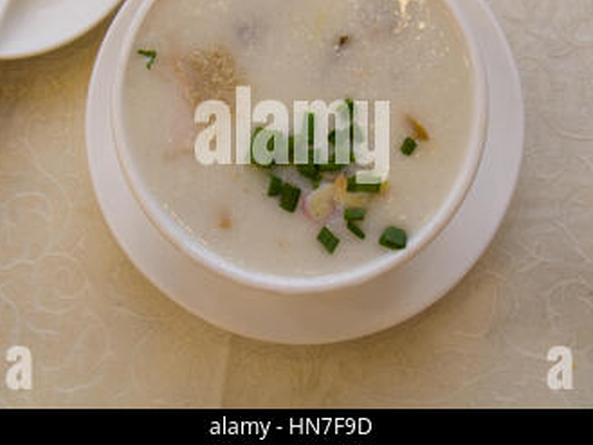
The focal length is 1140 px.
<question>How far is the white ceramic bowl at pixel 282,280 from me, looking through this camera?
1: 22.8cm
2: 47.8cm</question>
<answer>2: 47.8cm</answer>
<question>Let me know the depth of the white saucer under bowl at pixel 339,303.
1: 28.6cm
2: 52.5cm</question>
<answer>2: 52.5cm</answer>
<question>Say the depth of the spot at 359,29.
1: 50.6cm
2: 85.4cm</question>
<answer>1: 50.6cm</answer>
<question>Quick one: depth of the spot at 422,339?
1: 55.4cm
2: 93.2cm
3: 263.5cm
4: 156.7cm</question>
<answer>1: 55.4cm</answer>
